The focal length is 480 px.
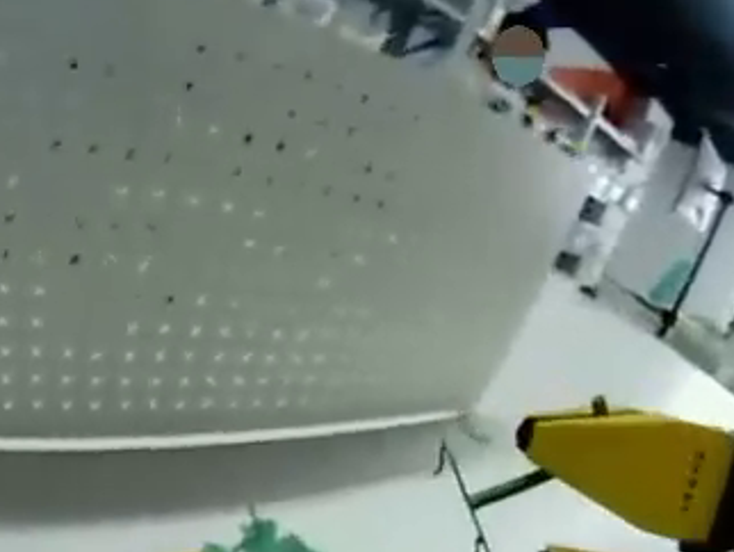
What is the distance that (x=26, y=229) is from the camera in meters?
0.26

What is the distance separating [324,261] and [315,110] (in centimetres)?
12.8

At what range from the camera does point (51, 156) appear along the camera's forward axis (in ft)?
0.83

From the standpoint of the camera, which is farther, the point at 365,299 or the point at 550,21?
the point at 550,21

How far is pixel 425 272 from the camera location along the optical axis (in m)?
0.48

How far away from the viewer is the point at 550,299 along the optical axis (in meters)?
1.55

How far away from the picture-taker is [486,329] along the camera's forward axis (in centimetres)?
58.4

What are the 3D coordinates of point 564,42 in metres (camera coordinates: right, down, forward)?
(1.667, -2.061, 3.609)

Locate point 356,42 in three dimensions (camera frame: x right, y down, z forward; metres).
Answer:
(-0.008, -0.171, 0.326)

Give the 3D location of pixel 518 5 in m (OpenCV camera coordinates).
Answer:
(1.110, -2.062, 3.127)

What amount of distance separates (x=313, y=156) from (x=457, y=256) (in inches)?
7.87

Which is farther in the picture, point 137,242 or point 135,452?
point 135,452

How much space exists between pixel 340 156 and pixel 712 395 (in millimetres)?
1633

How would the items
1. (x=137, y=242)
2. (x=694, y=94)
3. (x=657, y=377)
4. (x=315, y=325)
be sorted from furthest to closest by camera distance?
(x=694, y=94), (x=657, y=377), (x=315, y=325), (x=137, y=242)

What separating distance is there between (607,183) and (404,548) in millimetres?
4672

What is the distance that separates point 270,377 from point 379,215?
0.581 feet

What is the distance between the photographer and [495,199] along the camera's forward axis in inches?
18.93

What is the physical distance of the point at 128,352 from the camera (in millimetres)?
346

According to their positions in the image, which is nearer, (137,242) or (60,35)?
(60,35)

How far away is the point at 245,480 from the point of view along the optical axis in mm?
407

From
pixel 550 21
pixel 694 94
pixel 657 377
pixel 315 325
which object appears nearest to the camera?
pixel 315 325

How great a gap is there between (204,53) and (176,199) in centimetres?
10.1

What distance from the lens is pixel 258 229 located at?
1.182 ft
